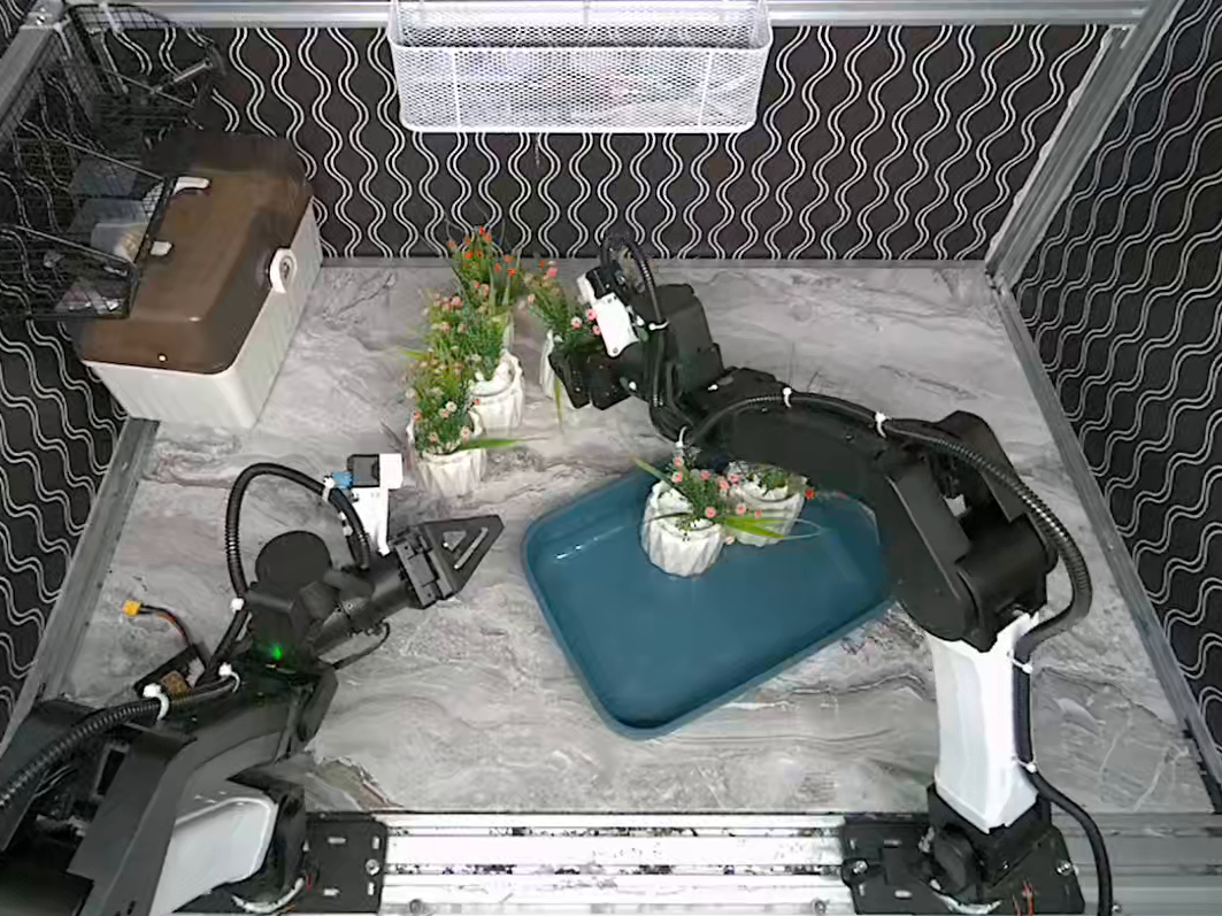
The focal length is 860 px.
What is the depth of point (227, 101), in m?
1.071
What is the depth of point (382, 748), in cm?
82.6
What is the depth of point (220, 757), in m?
0.552
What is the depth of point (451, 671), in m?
0.874
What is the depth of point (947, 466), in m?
0.601
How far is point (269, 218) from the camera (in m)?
1.022
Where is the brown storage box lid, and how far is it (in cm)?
(246, 194), 101.1 cm
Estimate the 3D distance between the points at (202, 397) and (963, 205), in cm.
102.8
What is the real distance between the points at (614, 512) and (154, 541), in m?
0.519
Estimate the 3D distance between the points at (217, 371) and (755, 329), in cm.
67.7
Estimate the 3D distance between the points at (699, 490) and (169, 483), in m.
0.611
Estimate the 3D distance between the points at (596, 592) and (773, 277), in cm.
53.4
